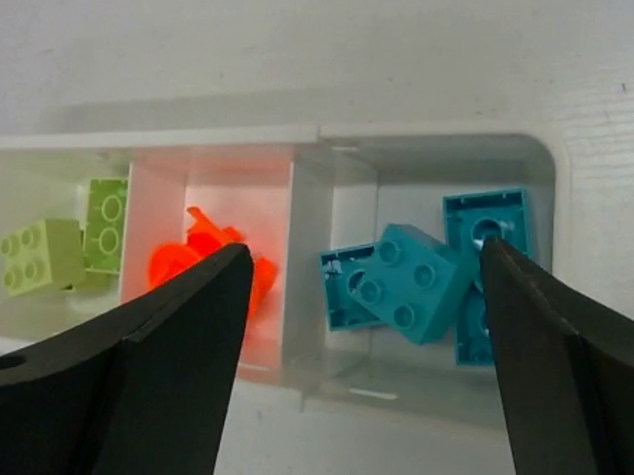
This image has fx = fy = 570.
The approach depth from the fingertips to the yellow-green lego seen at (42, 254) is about 6.4 cm.
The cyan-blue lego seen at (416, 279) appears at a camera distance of 19.9 cm.
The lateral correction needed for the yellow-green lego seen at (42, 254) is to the left.
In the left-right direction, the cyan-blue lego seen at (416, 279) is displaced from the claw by 1.6 cm right.
